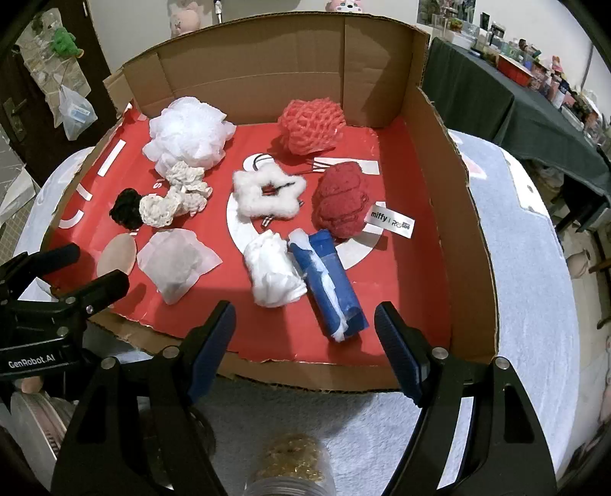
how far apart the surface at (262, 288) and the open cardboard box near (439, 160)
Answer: 152 mm.
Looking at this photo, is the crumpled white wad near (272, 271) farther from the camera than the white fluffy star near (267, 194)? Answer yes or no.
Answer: No.
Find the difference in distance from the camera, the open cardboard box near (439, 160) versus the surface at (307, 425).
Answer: 23 mm.
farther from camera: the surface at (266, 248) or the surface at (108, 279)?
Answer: The surface at (266, 248).
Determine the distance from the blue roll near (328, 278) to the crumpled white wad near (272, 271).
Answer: 36 mm.
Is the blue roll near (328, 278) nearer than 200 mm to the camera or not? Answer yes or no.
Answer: Yes.
